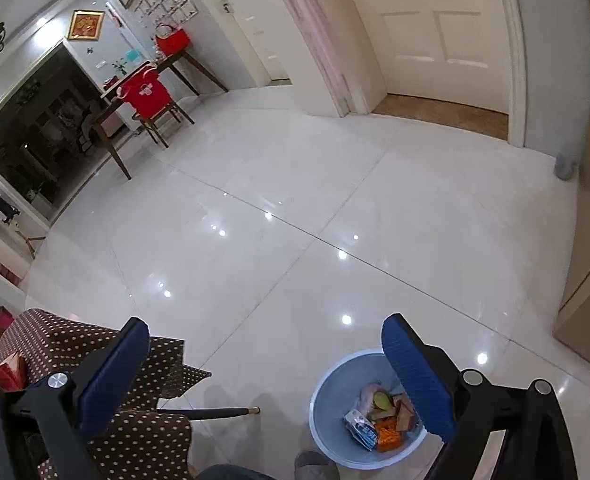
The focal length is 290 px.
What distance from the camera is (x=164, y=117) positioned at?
10.156 feet

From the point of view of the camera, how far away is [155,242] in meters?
1.592

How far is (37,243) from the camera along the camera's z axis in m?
3.099

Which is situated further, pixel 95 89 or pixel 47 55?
pixel 95 89

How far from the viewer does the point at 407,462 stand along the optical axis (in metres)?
0.541

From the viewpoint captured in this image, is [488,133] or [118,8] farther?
[118,8]

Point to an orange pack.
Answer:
(386, 436)

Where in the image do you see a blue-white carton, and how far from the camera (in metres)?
(360,431), 0.560 metres

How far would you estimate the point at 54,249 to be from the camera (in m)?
2.554

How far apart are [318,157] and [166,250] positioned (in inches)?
37.54

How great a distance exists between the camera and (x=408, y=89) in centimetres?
142.3

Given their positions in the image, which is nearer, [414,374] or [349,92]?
[414,374]

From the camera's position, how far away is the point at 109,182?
9.347ft

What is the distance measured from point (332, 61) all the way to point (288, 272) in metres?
1.075

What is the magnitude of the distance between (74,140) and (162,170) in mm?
3248

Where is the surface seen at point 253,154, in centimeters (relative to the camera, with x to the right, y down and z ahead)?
(-24.9, -52.8, 172.5)

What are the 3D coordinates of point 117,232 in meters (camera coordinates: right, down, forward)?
(-1.348, -0.057, 1.932)

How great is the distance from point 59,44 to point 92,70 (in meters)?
0.769

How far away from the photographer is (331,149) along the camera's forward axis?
4.695 ft
